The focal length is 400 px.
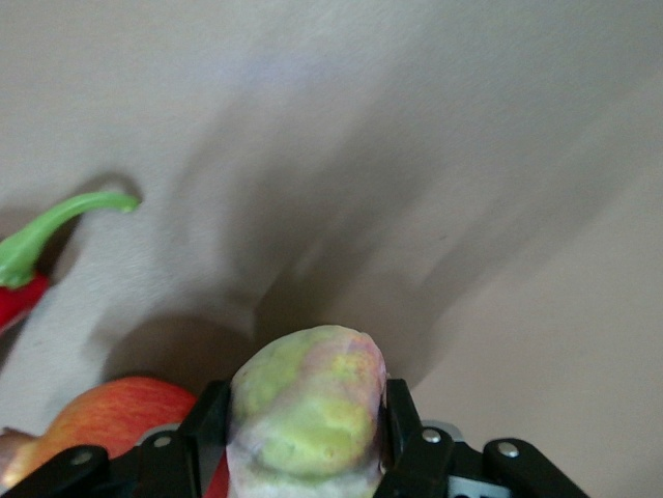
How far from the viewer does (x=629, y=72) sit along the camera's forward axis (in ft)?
0.478

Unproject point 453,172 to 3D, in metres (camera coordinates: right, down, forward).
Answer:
(0.046, -0.030, 0.155)

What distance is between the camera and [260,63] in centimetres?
13.6

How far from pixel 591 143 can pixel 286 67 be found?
0.393ft

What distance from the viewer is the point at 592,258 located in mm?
175

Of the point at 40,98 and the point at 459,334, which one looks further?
the point at 459,334

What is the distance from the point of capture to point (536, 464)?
98 mm

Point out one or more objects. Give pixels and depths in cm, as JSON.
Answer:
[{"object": "yellow-green fruit", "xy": [307, 407], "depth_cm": 12.7}]

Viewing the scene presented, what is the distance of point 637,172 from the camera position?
0.161 metres

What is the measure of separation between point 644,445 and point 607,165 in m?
0.170

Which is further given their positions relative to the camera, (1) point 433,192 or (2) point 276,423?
(1) point 433,192

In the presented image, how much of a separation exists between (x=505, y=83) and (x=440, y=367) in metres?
0.126

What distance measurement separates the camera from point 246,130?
0.144 metres

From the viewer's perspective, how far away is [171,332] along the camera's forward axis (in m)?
0.174

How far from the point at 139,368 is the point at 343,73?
15.2cm

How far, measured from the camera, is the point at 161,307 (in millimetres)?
169

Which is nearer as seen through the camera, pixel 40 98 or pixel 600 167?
pixel 40 98

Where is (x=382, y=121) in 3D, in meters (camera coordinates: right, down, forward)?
(0.018, -0.047, 0.146)
